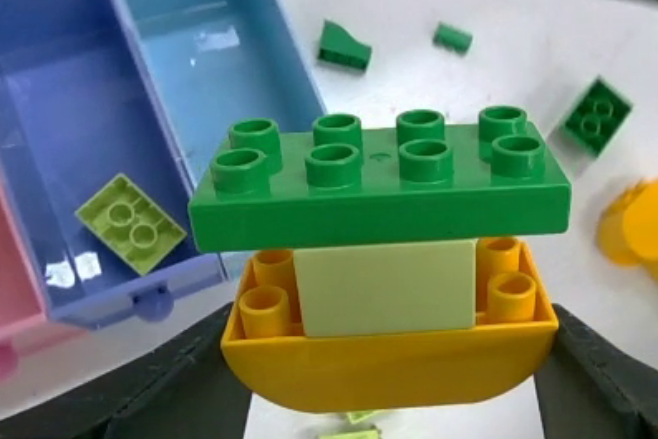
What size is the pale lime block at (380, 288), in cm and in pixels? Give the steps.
Real span ≈ 3.2 cm
Endpoints: (299, 293), (474, 284)
Span in the image = sqrt((474 - 299)^2 + (293 - 284)^2) = 175 px
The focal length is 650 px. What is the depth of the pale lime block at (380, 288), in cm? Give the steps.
Distance from the camera = focal length * real span / span in the image = 650 * 3.2 / 175 = 11.9 cm
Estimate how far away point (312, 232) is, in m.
0.109
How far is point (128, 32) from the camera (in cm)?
30.5
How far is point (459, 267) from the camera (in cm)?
11.7
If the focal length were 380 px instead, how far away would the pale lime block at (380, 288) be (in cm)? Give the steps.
Distance from the camera = focal length * real span / span in the image = 380 * 3.2 / 175 = 6.9 cm
